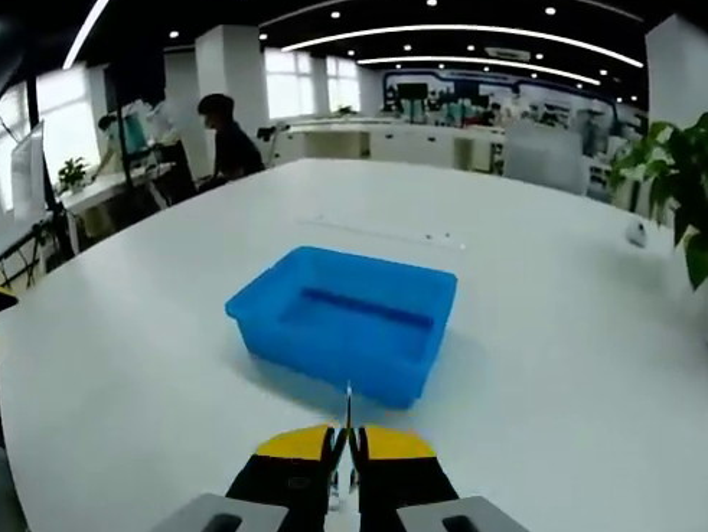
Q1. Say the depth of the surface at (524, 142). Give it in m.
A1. Approximately 1.26 meters.

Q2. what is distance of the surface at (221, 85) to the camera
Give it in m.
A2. Looks like 3.11 meters.

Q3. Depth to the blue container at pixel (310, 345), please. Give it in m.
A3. Close to 0.21 meters.

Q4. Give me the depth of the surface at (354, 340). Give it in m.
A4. Approximately 0.26 meters.

